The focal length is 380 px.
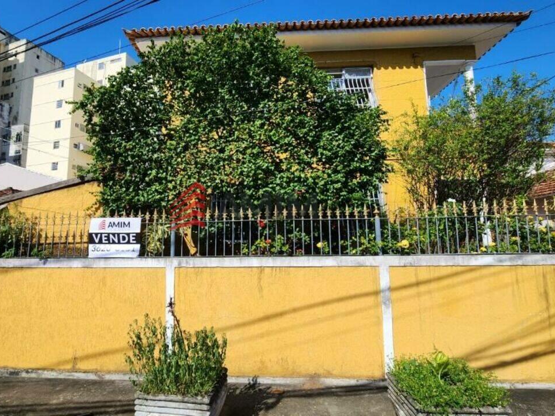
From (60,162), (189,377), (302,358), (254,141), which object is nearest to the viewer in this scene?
(189,377)

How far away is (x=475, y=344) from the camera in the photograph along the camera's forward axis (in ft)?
18.3

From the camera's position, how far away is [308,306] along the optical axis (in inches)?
221

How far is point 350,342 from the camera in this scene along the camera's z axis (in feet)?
18.3

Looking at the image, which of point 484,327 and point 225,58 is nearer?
point 484,327

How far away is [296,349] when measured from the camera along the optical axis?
5591mm

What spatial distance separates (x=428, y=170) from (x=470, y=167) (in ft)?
2.38

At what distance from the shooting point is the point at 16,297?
5.78 metres

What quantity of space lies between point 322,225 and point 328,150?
1.30m

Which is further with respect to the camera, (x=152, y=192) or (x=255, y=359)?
(x=152, y=192)

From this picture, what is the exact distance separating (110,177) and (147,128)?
1.20 metres

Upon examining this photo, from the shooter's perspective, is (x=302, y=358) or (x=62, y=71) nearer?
(x=302, y=358)

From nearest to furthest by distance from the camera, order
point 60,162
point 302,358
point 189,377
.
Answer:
point 189,377 → point 302,358 → point 60,162

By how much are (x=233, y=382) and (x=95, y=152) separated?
16.1ft

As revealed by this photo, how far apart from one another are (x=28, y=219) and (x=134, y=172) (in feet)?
6.43

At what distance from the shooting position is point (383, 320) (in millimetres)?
5615

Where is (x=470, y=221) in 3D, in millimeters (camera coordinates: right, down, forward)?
(2946, 199, 6139)

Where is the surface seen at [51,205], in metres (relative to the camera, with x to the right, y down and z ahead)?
(-4.44, -0.05, 7.09)

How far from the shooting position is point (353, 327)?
5.60 m

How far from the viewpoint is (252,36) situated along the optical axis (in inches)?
285

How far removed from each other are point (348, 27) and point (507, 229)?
22.5 ft

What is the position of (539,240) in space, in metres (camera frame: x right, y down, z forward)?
(3.73, 0.46, 5.81)

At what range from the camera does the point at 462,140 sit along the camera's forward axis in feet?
23.5
